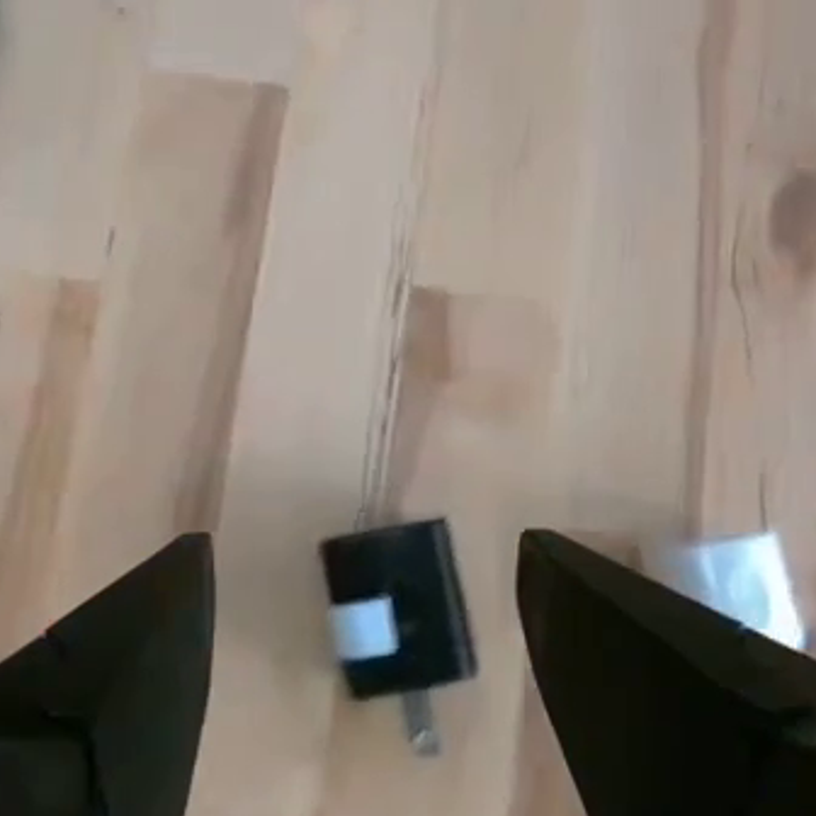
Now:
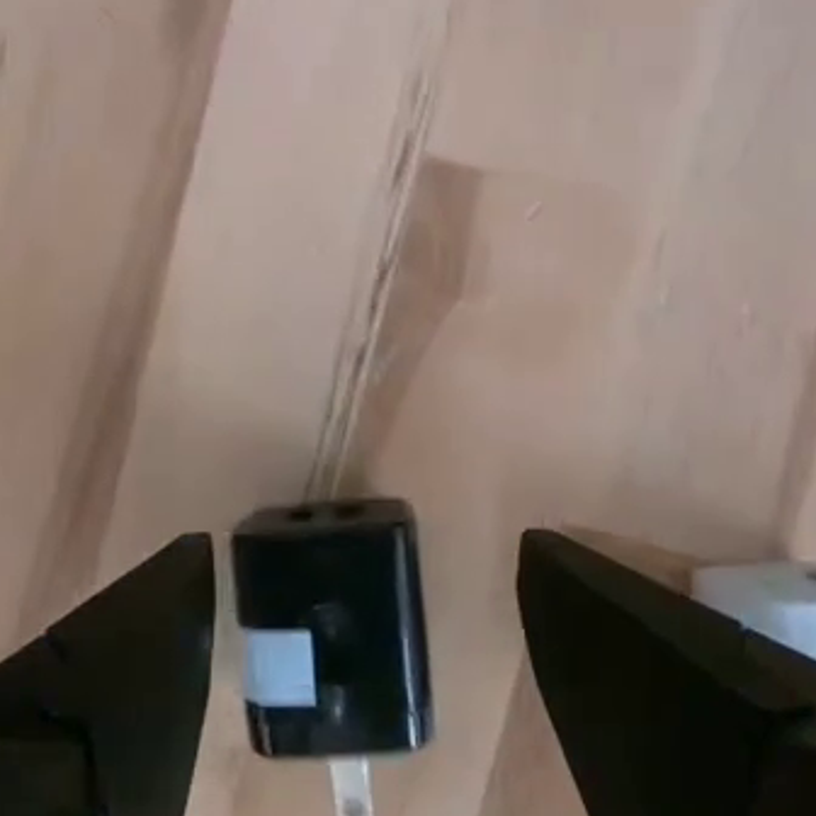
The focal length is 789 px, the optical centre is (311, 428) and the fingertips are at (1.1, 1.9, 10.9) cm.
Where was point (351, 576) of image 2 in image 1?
[407, 562]
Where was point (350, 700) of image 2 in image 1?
[417, 647]
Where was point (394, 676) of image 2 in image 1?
[445, 628]
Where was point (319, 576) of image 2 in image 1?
[385, 563]
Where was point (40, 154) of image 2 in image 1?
[142, 305]
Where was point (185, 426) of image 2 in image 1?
[262, 484]
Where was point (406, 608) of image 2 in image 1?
[448, 581]
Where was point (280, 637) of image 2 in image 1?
[364, 607]
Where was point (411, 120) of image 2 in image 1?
[400, 266]
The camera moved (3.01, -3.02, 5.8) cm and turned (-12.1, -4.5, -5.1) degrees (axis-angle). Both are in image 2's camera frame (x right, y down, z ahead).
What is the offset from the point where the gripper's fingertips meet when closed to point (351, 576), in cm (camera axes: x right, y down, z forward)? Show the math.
In image 1: (407, 562)
Lens distortion: small
Corrected for the turn = (407, 562) rotated by (12.1, 4.5, 5.1) degrees = (464, 406)
Shift in y = 406 − 576 = -170 px
Pixels from centre = 406 − 428 = -22 px
Depth = (focal length × move down − pixels from centre × move ahead) ÷ shift = (789 × (-3.02) − (-22) × 5.8) ÷ (-170) = (-2382.78 − (-127.6)) ÷ (-170) = -2255.18 ÷ (-170) = 13.3 cm
Right of the camera = (x − centre x) × depth ÷ focal length = (351 − 311) × 13.3 ÷ 789 = 0.7 cm
Down from the camera = (y − centre y) × depth ÷ focal length = (576 − 428) × 13.3 ÷ 789 = 2.5 cm
From the fingertips = (right, down, depth) − fingertips = (0.7, 2.5, 13.3) − (1.1, 1.9, 10.9) = (-0.4, 0.6, 2.4) cm
Between the fingers? no
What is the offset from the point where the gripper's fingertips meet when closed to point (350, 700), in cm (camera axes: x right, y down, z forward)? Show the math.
In image 1: (417, 647)
Lens distortion: small
Corrected for the turn = (417, 647) rotated by (12.1, 4.5, 5.1) degrees = (464, 488)
Shift in y = 488 − 700 = -212 px
Pixels from centre = 488 − 428 = 60 px
Depth = (focal length × move down − pixels from centre × move ahead) ÷ shift = (789 × (-3.02) − 60 × 5.8) ÷ (-212) = (-2382.78 − 348) ÷ (-212) = -2730.78 ÷ (-212) = 12.9 cm
Right of the camera = (x − centre x) × depth ÷ focal length = (350 − 311) × 12.9 ÷ 789 = 0.6 cm
Down from the camera = (y − centre y) × depth ÷ focal length = (700 − 428) × 12.9 ÷ 789 = 4.4 cm
From the fingertips = (right, down, depth) − fingertips = (0.6, 4.4, 12.9) − (1.1, 1.9, 10.9) = (-0.5, 2.5, 2.0) cm
Between the fingers? no
